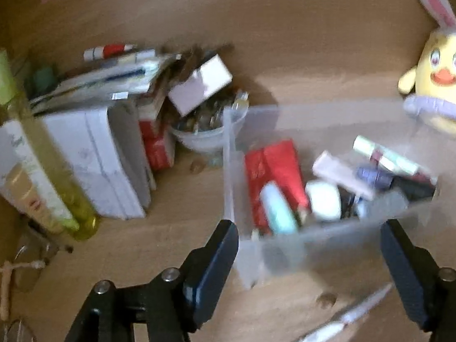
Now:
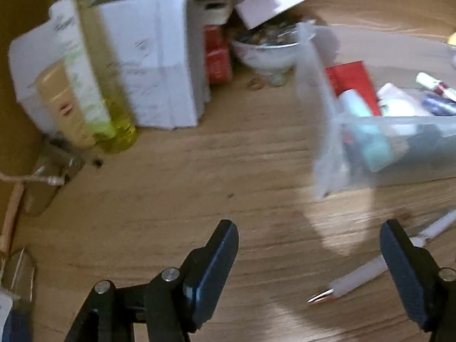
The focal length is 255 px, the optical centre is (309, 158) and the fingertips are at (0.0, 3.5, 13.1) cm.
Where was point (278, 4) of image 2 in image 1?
[206, 87]
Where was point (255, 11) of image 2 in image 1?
[185, 97]
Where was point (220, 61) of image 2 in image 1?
[159, 152]
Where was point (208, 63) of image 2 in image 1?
[148, 155]
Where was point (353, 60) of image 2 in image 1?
[282, 139]
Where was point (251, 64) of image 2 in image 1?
[190, 148]
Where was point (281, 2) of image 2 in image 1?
[208, 84]
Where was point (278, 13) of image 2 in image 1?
[207, 96]
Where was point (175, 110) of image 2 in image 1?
[124, 204]
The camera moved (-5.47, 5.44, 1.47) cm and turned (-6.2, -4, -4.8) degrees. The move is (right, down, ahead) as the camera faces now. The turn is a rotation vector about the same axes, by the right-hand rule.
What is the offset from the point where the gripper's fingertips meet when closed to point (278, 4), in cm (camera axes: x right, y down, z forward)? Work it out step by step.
Same point in image 1: (206, 87)
Lens distortion: too large to triangulate
Depth by eye ≈ 24.4 cm
Right of the camera ≈ -3.5 cm
Down from the camera ≈ -17.1 cm
From the fingertips = (right, down, depth) − fingertips = (-3.5, -17.1, 24.4) − (0.0, 3.5, 13.1) = (-3.5, -20.6, 11.3) cm
If I closed now, would that point be between the fingertips? no
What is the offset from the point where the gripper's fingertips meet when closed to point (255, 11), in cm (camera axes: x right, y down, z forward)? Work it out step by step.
Same point in image 1: (185, 97)
Lens distortion: too large to triangulate
Depth by eye ≈ 24.1 cm
Right of the camera ≈ -5.9 cm
Down from the camera ≈ -16.1 cm
From the fingertips = (right, down, depth) − fingertips = (-5.9, -16.1, 24.1) − (0.0, 3.5, 13.1) = (-5.9, -19.6, 11.0) cm
If I closed now, would that point be between the fingertips? no
